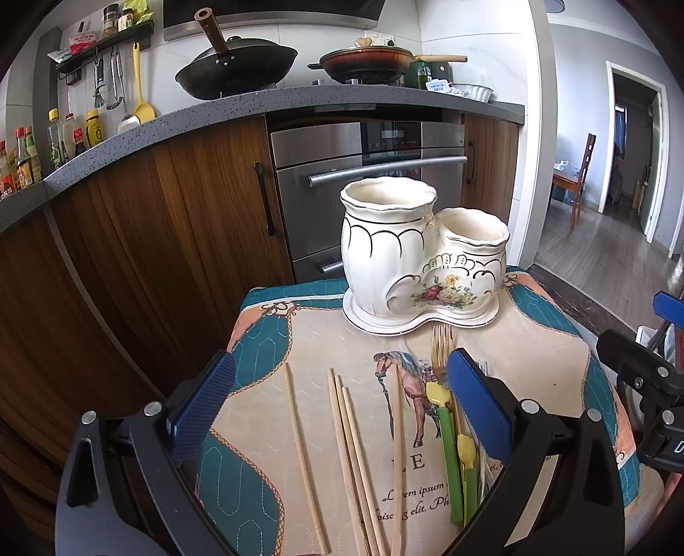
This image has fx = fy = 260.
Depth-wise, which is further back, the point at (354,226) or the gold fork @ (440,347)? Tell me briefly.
The gold fork @ (440,347), it's more distant.
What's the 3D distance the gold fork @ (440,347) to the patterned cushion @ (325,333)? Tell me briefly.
Best guess: 12.7 centimetres.
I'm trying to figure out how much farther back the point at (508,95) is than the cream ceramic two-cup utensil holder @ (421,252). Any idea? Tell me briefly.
About 51.6 centimetres.
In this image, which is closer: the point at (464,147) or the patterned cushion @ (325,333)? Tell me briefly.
That's the patterned cushion @ (325,333).
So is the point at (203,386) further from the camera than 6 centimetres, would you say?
Yes
